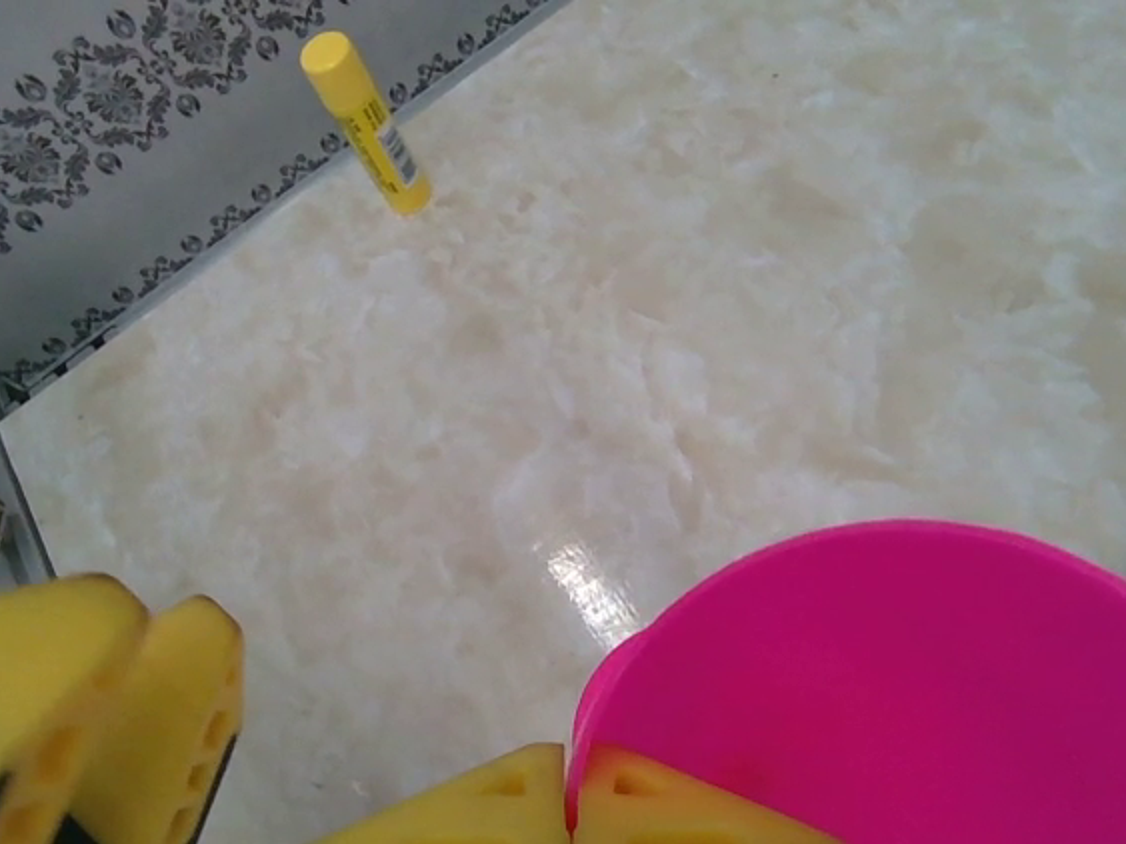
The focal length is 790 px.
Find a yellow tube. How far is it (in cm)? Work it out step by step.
Location: (333, 65)
Edges: (346, 136), (387, 110)
Span in pixels = sqrt((387 - 346)^2 + (136 - 110)^2) = 49 px
True span: about 2.5 cm
Distance from the camera = focal length * true span / span in pixels = 790 * 2.5 / 49 = 40.3 cm
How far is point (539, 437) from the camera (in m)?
0.390
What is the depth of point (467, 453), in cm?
39.6
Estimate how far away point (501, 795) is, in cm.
7.7
